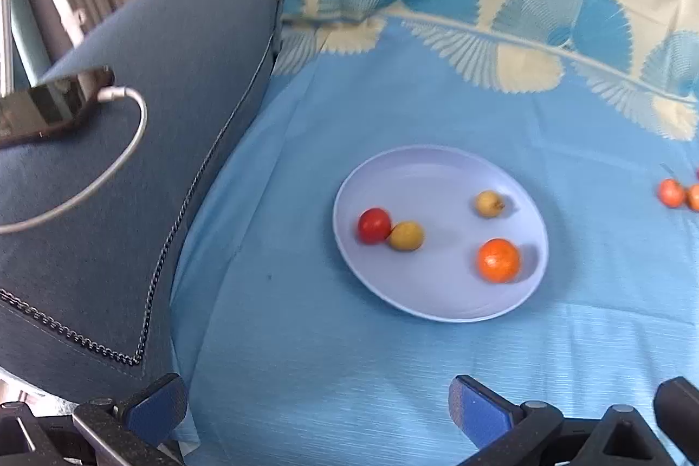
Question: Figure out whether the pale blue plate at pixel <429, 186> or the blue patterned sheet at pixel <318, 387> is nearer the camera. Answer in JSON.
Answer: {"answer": "blue patterned sheet"}

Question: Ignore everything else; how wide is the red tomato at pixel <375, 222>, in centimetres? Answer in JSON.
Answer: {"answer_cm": 3}

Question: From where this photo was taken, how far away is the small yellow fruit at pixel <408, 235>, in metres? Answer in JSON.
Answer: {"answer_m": 0.33}

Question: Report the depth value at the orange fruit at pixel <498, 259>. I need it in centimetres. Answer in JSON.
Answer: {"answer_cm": 31}

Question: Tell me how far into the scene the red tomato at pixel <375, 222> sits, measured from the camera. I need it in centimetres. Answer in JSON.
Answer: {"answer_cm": 33}

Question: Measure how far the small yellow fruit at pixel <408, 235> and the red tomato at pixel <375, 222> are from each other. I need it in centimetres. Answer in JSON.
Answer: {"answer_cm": 3}

